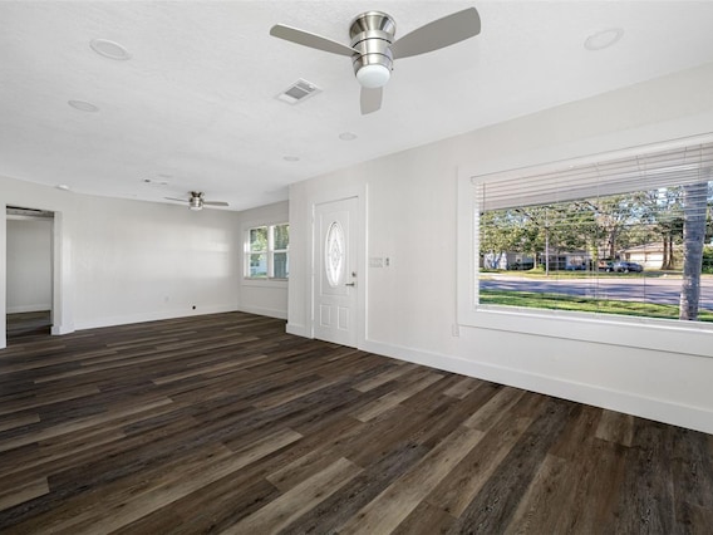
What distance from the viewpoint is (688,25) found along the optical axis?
2.02 metres

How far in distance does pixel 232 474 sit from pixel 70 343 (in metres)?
5.10

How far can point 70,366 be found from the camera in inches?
163

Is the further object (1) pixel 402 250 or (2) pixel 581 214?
(1) pixel 402 250

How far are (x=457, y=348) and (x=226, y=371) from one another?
2.70 metres

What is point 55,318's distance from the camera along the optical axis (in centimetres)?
608

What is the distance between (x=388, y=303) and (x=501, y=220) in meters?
1.74

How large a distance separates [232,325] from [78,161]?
3683 millimetres

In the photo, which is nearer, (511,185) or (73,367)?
(511,185)

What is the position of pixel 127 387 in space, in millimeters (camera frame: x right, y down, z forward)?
(-2356, 1236, 3393)

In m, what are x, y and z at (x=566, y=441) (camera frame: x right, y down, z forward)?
(1.50, 1.24, 2.33)

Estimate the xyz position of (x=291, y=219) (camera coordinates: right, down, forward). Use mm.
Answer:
(-1156, -870, 5912)

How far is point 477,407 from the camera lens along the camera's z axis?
287 centimetres

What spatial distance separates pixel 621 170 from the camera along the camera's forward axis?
2857 mm

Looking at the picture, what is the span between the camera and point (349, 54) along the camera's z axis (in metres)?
1.92

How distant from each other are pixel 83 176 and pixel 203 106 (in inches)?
146

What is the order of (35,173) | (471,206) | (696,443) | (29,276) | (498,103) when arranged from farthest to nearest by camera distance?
(29,276), (35,173), (471,206), (498,103), (696,443)

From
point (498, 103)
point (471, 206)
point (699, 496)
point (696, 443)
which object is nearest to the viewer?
point (699, 496)

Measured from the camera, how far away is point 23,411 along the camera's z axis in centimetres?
288

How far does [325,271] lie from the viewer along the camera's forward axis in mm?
5335

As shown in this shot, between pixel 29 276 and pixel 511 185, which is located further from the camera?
pixel 29 276

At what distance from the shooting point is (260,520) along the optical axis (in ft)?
5.29

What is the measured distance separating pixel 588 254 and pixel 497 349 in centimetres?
126
